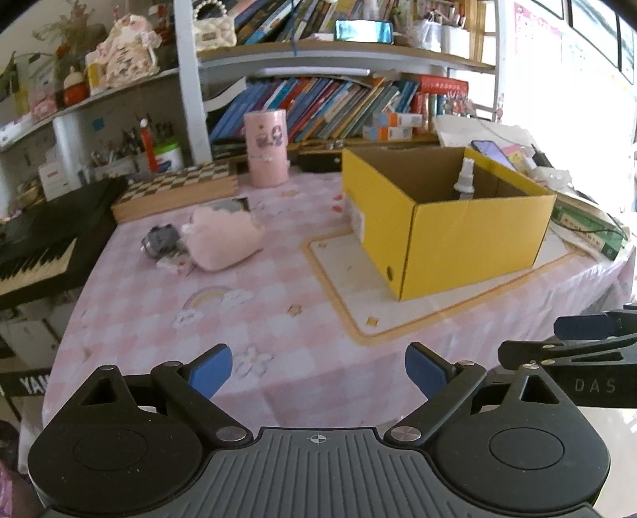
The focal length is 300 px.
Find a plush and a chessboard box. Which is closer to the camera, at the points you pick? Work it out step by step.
Plush: pixel (219, 238), depth ≈ 35.2 cm
Chessboard box: pixel (171, 191), depth ≈ 53.8 cm
Comparison: 35.2 < 53.8
Closer: plush
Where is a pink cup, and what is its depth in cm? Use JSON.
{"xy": [266, 130], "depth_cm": 54.1}
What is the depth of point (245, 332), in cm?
30.1
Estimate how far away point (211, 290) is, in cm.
35.4
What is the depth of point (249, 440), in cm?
5.9
